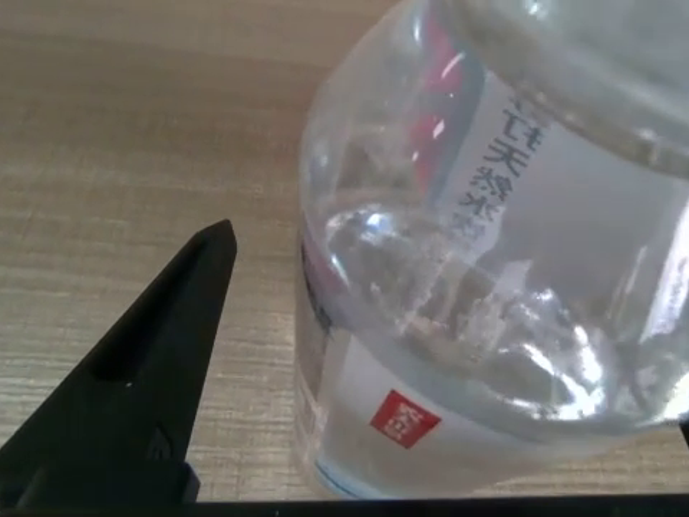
**Question:** How far away does the surface at x=251, y=147 sit from the point where this was shot? Use centimetres.
**Answer:** ~26.1 cm

**Question:** closer to camera: the surface at x=152, y=339 or the surface at x=139, y=175?
**Answer:** the surface at x=152, y=339

**Question:** Let me know the depth of the surface at x=5, y=418. Use centimetres.
**Answer:** ~17.8 cm

**Question:** What distance separates the surface at x=105, y=414 from the surface at x=216, y=129? Use centimetres.
**Answer:** ~21.8 cm

**Question:** What's the z-distance of the surface at x=105, y=414 from the camera? Use centimetres.
**Answer:** ~7.2 cm

**Question:** So which is further, the surface at x=276, y=420 or the surface at x=216, y=129?
**Answer:** the surface at x=216, y=129

